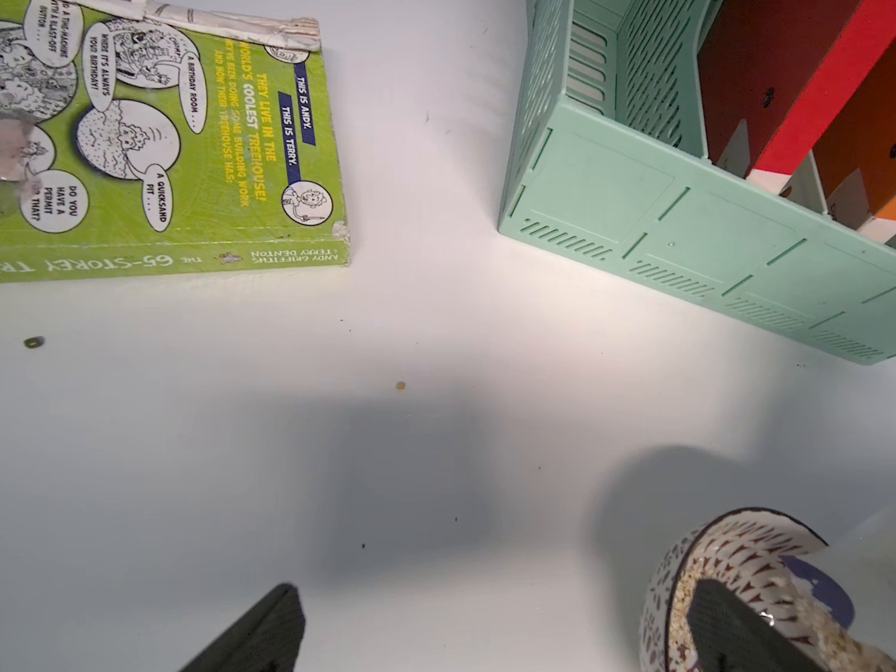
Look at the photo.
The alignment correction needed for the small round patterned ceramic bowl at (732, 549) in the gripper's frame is 12 centimetres to the right and 8 centimetres down.
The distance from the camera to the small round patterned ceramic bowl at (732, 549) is 20 centimetres.
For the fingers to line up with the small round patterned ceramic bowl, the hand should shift 12 centimetres to the right.
